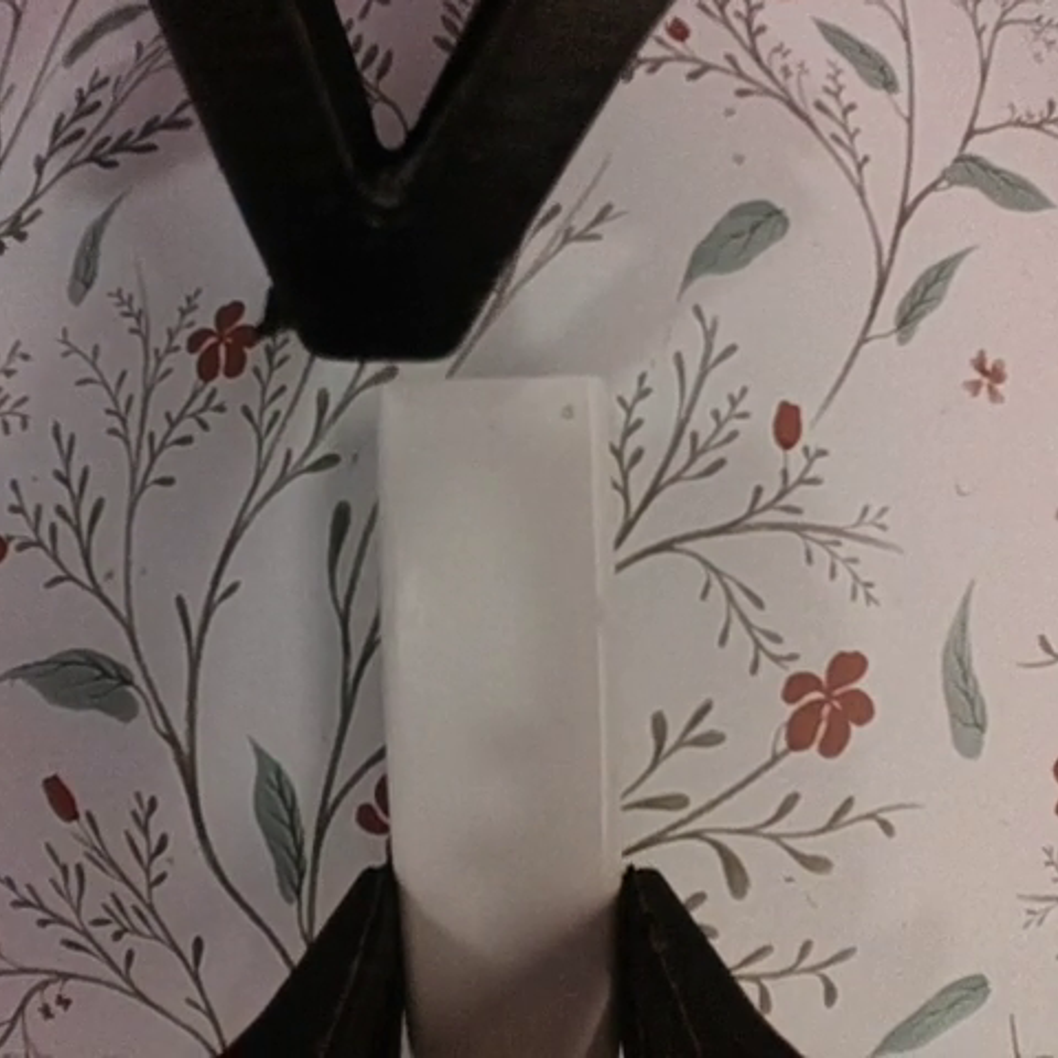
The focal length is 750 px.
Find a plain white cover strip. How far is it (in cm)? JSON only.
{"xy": [494, 472], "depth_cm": 9.0}
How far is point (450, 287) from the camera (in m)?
0.065
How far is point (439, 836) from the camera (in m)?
0.085
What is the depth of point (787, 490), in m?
0.121
